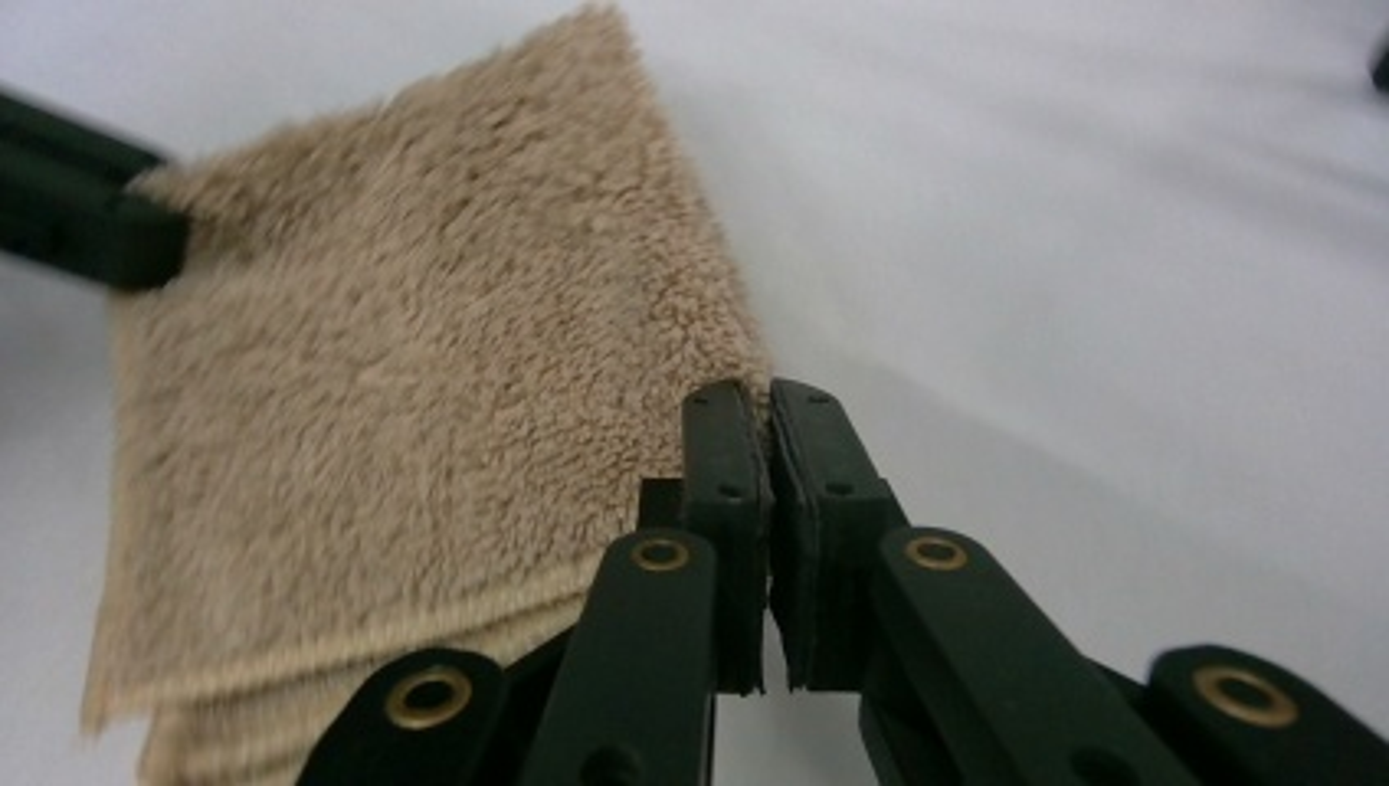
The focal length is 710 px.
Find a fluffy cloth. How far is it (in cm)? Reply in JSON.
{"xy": [450, 312], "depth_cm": 14.8}
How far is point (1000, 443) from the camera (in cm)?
12.9
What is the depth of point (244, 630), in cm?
10.7
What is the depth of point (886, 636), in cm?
7.1
